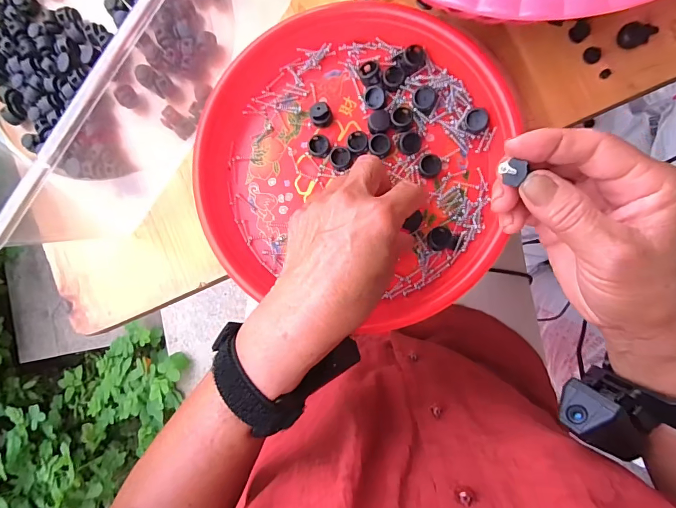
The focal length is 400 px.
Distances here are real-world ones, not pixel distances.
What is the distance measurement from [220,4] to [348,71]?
14.2 cm

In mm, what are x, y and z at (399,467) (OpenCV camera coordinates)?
(39, 135, 250)

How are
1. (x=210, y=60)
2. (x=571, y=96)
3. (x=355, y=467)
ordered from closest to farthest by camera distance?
1. (x=355, y=467)
2. (x=571, y=96)
3. (x=210, y=60)

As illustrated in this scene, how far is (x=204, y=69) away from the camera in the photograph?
35.7cm

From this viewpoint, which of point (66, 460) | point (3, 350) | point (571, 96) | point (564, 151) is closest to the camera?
point (564, 151)

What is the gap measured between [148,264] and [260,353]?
191 millimetres

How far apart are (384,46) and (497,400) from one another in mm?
303

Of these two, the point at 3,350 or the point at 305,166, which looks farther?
the point at 3,350

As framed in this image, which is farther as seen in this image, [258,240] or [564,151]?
[258,240]

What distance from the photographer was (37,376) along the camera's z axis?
1351 millimetres

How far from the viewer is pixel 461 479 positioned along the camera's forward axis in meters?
0.237

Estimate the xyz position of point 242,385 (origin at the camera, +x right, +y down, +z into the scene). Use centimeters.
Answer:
(-5.3, 7.3, 22.0)

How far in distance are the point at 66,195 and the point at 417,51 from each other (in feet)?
1.063

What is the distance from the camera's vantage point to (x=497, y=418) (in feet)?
0.984

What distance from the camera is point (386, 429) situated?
28.8cm

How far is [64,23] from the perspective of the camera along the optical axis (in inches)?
14.48

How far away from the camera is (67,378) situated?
1321 millimetres

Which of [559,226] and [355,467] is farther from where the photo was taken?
[355,467]

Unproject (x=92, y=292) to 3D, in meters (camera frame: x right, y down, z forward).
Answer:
(-0.224, 0.035, 0.365)

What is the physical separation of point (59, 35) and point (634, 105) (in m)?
0.856

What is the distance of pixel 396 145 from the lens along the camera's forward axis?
31.6 cm

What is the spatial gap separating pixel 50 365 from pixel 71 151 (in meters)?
1.348

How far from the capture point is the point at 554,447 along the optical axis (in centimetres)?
25.7
